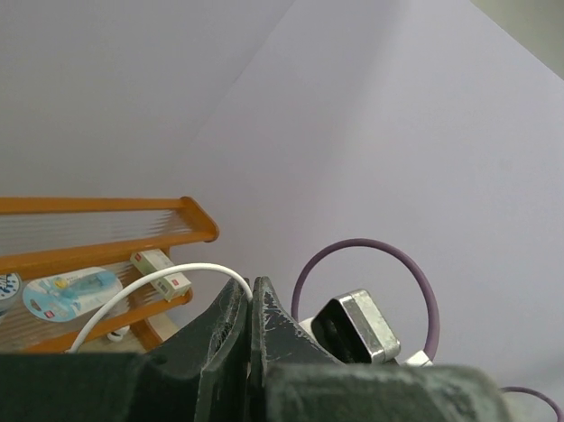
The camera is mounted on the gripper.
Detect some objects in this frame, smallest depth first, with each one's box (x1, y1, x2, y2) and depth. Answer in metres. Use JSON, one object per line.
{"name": "light blue blister package", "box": [23, 267, 122, 322], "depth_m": 0.570}
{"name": "small white box", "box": [130, 250, 191, 301], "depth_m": 0.716}

